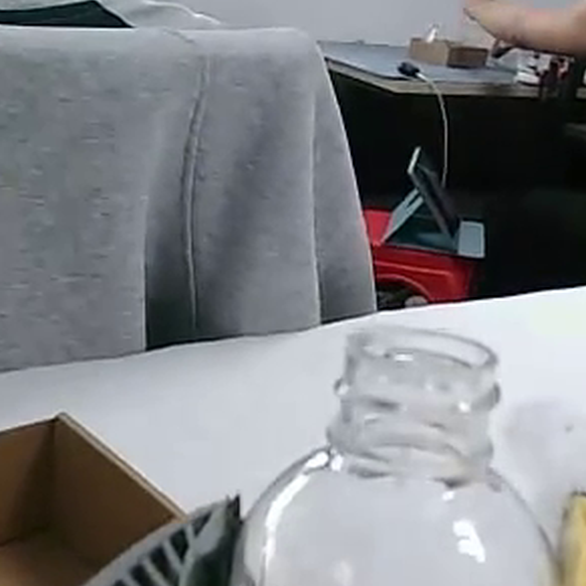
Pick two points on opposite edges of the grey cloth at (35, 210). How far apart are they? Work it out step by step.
Actual size ≈ 17.2 cm
Opposite edges: (35, 29), (35, 365)
Size in pixels = 365 - 29 = 336 px
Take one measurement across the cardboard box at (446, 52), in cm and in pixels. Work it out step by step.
Actual size ≈ 22.1 cm
Opposite edges: (409, 47), (488, 59)
Size in pixels = sqrt((488 - 409)^2 + (59 - 47)^2) = 80 px
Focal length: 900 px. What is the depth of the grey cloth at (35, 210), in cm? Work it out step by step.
Distance = focal length * actual size / size in pixels = 900 * 17.2 / 336 = 46.1 cm
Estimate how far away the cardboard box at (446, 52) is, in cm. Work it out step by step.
Distance = focal length * actual size / size in pixels = 900 * 22.1 / 80 = 248.6 cm
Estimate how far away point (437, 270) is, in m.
1.74
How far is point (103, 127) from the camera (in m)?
0.46
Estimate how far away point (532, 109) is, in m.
2.25
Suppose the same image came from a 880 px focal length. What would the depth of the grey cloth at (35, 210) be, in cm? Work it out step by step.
Distance = focal length * actual size / size in pixels = 880 * 17.2 / 336 = 45.0 cm
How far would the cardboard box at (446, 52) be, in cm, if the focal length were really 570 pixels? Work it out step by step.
Distance = focal length * actual size / size in pixels = 570 * 22.1 / 80 = 157.5 cm
